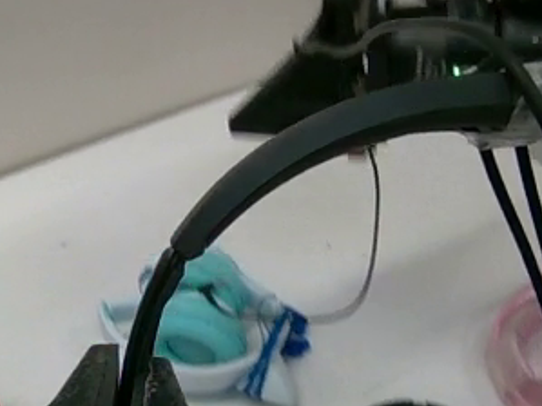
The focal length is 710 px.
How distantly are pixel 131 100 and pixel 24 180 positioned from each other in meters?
0.163

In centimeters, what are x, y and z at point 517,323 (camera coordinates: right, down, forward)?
(21.2, 10.6, 64.6)

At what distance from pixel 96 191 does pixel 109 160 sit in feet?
0.192

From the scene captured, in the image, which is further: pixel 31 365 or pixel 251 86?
pixel 251 86

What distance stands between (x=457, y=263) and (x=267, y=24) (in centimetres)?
39.3

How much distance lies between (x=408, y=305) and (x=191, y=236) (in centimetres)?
60.2

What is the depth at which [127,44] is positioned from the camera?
2.694 ft

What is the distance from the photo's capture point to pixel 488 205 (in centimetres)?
82.2

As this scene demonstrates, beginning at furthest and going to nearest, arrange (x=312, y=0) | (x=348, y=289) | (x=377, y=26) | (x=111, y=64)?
1. (x=312, y=0)
2. (x=111, y=64)
3. (x=348, y=289)
4. (x=377, y=26)

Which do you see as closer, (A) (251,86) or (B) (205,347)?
(B) (205,347)

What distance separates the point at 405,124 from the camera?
0.401 feet

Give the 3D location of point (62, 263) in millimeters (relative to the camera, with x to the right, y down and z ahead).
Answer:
(-214, 61, 712)

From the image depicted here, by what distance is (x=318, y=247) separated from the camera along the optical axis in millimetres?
755

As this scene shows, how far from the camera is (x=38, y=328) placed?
0.645 m

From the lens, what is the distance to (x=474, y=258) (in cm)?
75.5

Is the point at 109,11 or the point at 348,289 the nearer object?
the point at 348,289

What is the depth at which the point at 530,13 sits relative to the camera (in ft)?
1.300

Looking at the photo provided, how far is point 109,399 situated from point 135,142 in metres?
0.787

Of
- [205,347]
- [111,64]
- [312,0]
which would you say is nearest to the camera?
[205,347]

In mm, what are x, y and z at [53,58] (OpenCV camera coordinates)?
(-237, -157, 772)

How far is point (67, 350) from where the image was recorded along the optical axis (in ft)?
2.057

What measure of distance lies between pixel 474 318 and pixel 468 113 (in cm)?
60.4

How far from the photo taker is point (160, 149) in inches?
34.14
